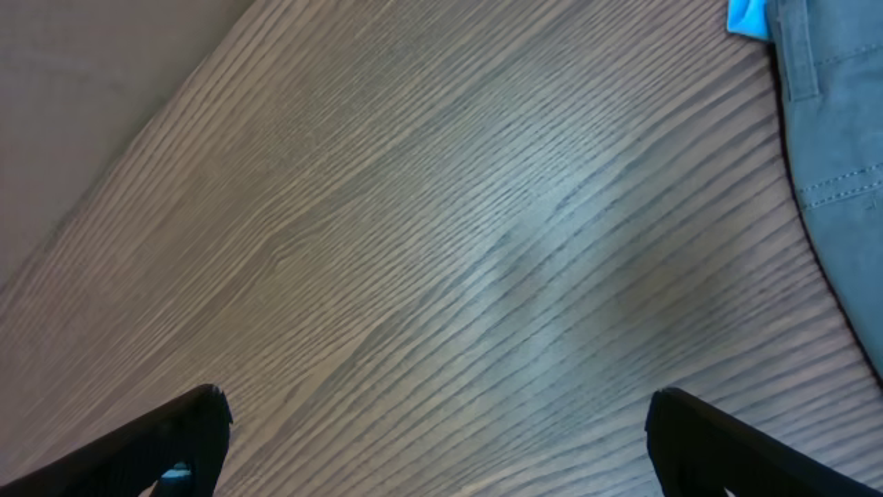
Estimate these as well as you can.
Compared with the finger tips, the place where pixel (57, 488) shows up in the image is lower.
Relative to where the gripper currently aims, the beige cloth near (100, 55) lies 9.3 inches left and 2.5 inches up.
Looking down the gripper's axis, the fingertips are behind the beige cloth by 10.2 inches.
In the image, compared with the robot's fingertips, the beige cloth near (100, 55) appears higher.
